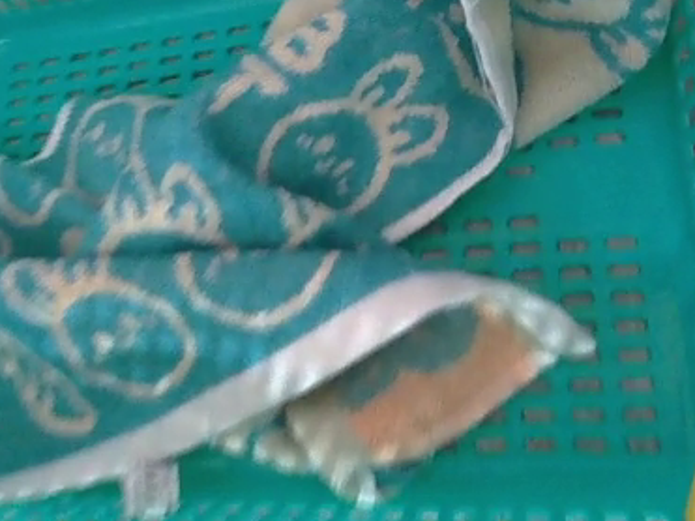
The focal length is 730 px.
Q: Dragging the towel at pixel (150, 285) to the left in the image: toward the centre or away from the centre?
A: away from the centre
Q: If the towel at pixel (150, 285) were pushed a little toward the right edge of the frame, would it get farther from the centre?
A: no
